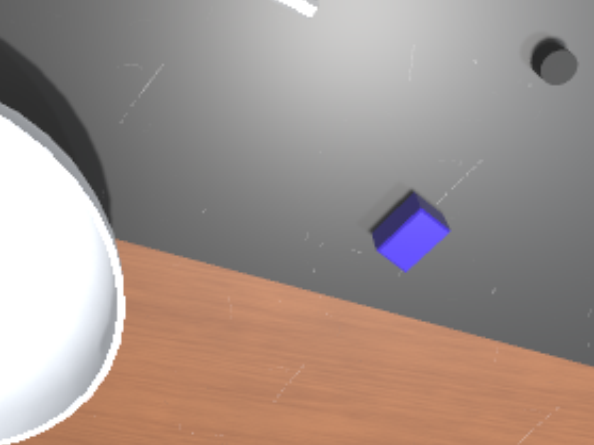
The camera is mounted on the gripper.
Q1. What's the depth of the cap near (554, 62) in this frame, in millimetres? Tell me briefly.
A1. From where the picture was taken, the cap near (554, 62) is about 325mm away.

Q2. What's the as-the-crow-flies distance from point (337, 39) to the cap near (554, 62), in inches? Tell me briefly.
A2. Straight-line distance, point (337, 39) to the cap near (554, 62): 3.7in.

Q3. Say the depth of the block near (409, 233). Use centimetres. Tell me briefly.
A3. The block near (409, 233) is at a depth of 35.6cm.

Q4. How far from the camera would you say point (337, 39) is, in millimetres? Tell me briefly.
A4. The range from the camera to point (337, 39) is 328mm.

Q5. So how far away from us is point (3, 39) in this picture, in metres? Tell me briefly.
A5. The camera sees point (3, 39) at a depth of 0.320m.

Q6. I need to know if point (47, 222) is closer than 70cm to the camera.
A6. yes

